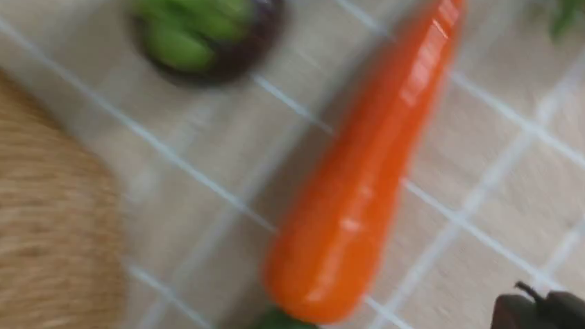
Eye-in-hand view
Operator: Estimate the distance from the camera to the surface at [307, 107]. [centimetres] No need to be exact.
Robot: 29 cm
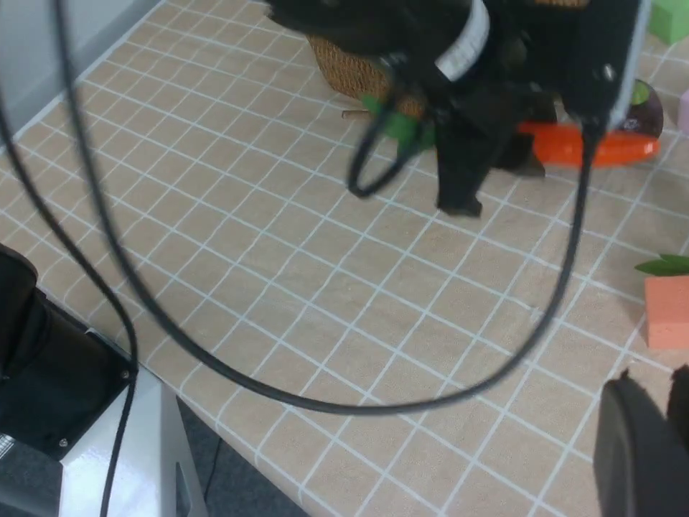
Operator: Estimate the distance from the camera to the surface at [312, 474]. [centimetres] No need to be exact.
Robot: 47 cm
